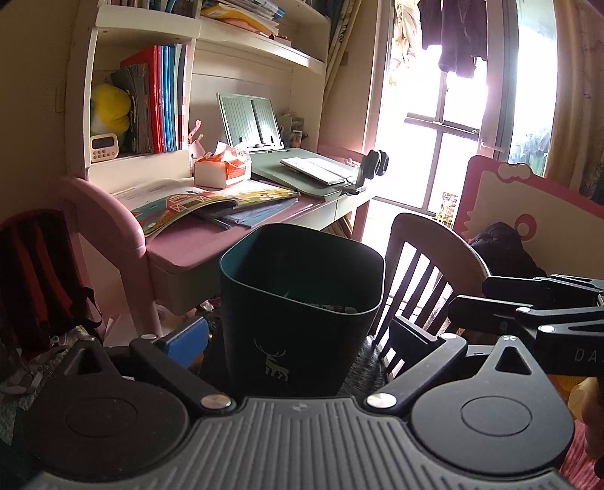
- closer to camera: the spot at (190, 57) or the spot at (512, 298)?
- The spot at (512, 298).
- If you measured from the camera, would the spot at (400, 153) or the spot at (327, 415) be closer?
- The spot at (327, 415).
- From this vantage point, how far off is the spot at (359, 19)?
- 1.049 m.
